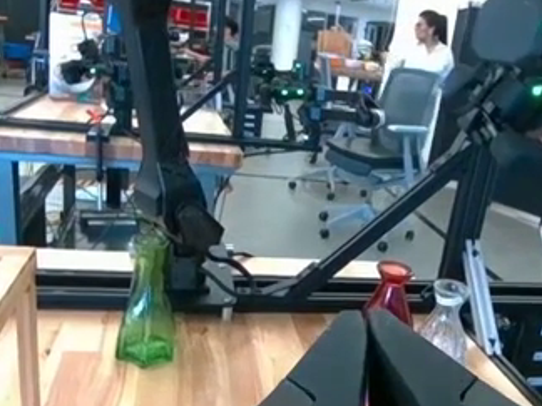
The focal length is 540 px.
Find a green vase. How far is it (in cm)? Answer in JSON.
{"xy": [144, 338], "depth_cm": 56.1}
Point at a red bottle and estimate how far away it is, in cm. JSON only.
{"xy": [390, 296], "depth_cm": 62.9}
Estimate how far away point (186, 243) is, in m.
0.633
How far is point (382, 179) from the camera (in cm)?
355.9
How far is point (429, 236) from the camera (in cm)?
358.5
